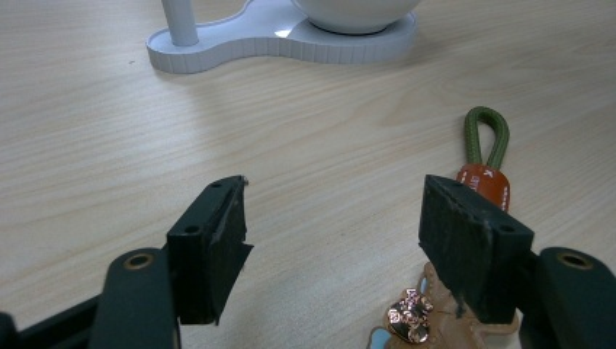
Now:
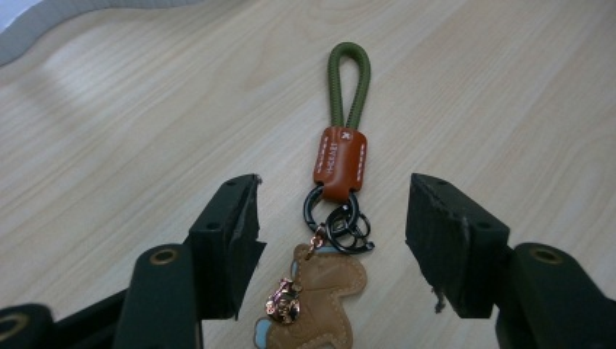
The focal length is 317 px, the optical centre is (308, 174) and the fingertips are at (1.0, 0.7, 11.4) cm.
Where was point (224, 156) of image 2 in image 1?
[355, 168]
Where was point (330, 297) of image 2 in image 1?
[470, 329]
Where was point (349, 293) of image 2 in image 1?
[493, 330]
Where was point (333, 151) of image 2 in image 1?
[474, 183]
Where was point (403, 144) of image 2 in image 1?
[548, 204]
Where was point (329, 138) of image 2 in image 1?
[468, 173]
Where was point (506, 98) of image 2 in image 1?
out of view
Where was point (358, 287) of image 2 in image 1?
[507, 328]
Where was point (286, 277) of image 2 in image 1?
[414, 289]
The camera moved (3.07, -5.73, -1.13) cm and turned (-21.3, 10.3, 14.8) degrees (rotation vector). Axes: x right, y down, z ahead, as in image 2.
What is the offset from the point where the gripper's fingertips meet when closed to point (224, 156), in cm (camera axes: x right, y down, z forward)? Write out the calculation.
Match in image 1: (355, 168)
Lens distortion: small
With the camera's turn undone = (355, 168) rotated by (21.3, -10.3, -14.8) degrees = (280, 40)
Parallax in y = 40 − 156 = -116 px
Pixels from centre = 40 − 174 = -134 px
Depth = (focal length × move down − pixels from centre × move ahead) / parallax = (317 × (-5.73) − (-134) × (-1.13)) / (-116) = (-1816.41 − 151.42) / (-116) = -1967.83 / (-116) = 17.0 cm
Right of the camera = (x − centre x) × depth / focal length = (224 − 308) × 17.0 / 317 = -4.5 cm
Down from the camera = (y − centre y) × depth / focal length = (156 − 174) × 17.0 / 317 = -1.0 cm
From the fingertips = (right, down, depth) − fingertips = (-4.5, -1.0, 17.0) − (1.0, 0.7, 11.4) = (-5.5, -1.7, 5.6) cm
Would the fingertips close on that exact spot? no
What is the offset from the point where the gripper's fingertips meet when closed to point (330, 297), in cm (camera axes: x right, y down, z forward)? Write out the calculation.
Match in image 1: (470, 329)
Lens distortion: small
With the camera's turn undone = (470, 329) rotated by (21.3, -10.3, -14.8) degrees = (409, 164)
Parallax in y = 164 − 297 = -133 px
Pixels from centre = 164 − 174 = -10 px
Depth = (focal length × move down − pixels from centre × move ahead) / parallax = (317 × (-5.73) − (-10) × (-1.13)) / (-133) = (-1816.41 − 11.3) / (-133) = -1827.71 / (-133) = 13.7 cm
Right of the camera = (x − centre x) × depth / focal length = (330 − 308) × 13.7 / 317 = 1.0 cm
Down from the camera = (y − centre y) × depth / focal length = (297 − 174) × 13.7 / 317 = 5.3 cm
From the fingertips = (right, down, depth) − fingertips = (1.0, 5.3, 13.7) − (1.0, 0.7, 11.4) = (0.0, 4.6, 2.3) cm
Would the fingertips close on that exact spot? no
